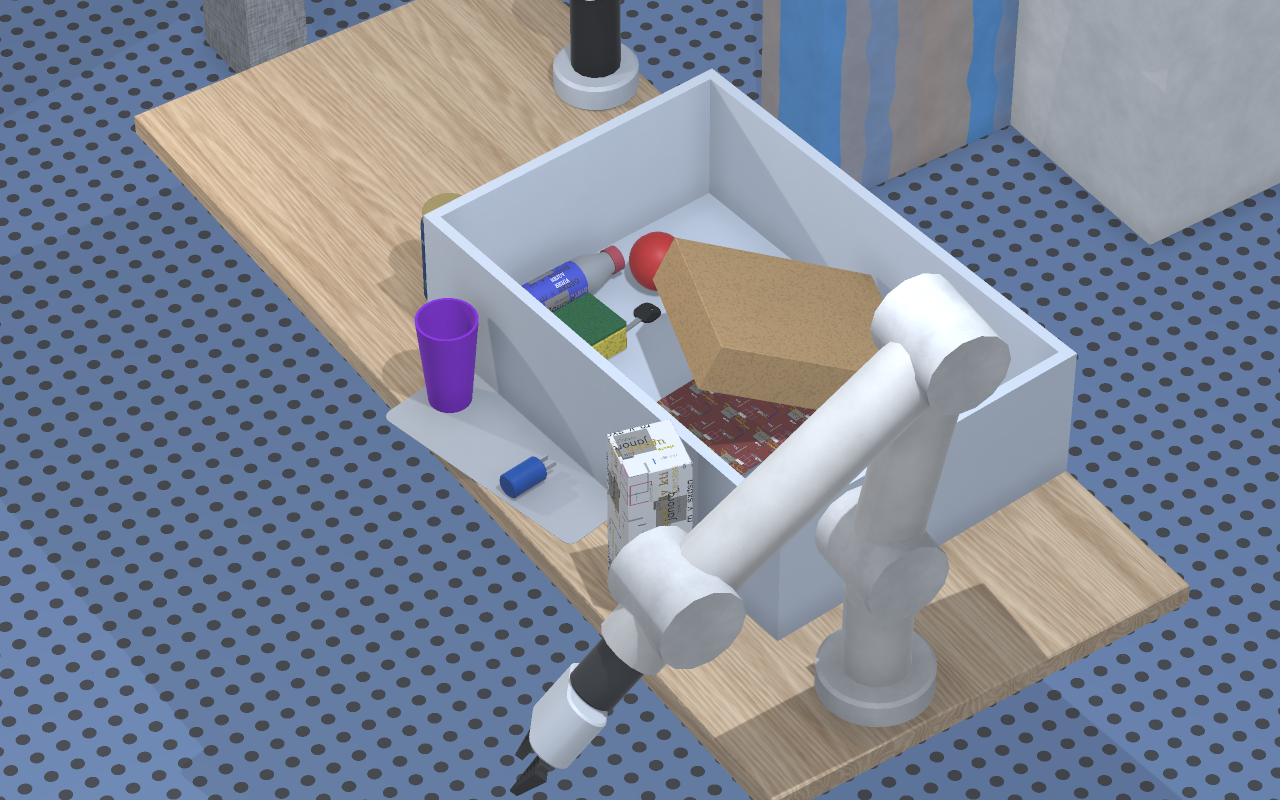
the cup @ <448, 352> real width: 0.06 m.
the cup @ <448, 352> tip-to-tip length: 0.12 m.
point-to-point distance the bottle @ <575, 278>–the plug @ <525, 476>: 0.30 m.
